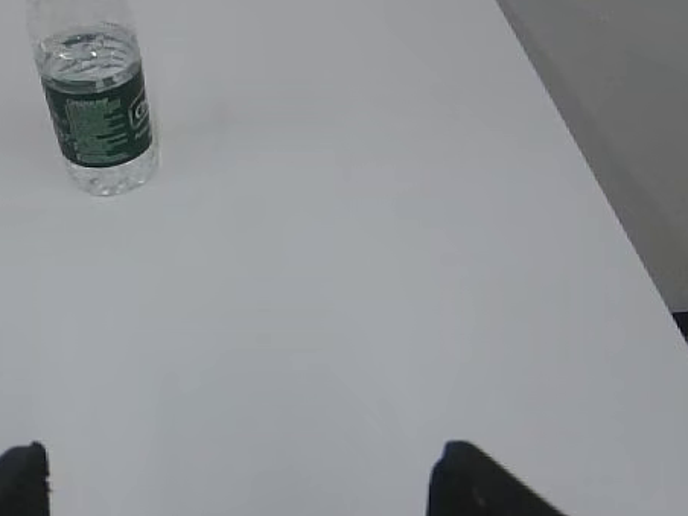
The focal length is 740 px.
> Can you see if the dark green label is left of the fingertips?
yes
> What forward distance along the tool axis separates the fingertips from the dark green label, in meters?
approx. 0.347 meters
